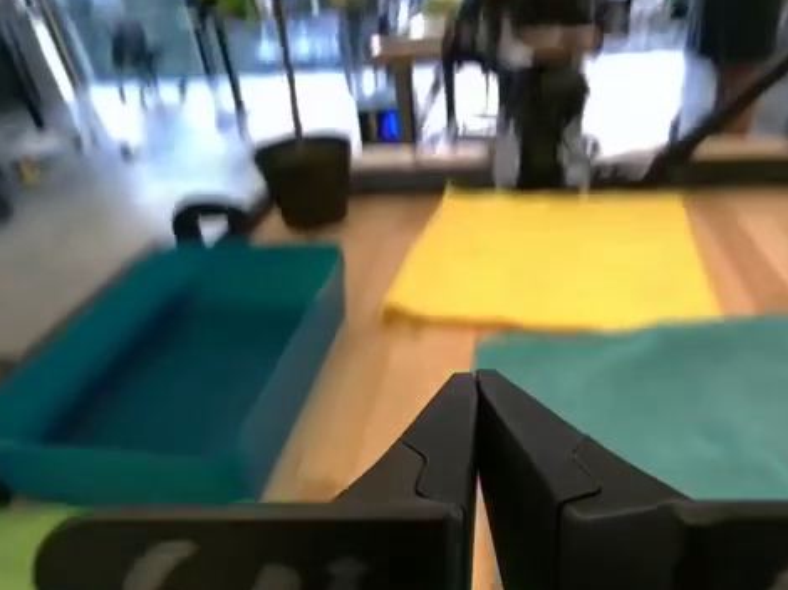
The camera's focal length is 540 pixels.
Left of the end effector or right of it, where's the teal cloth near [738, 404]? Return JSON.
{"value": "right"}
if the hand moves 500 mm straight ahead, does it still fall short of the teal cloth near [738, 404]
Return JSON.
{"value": false}
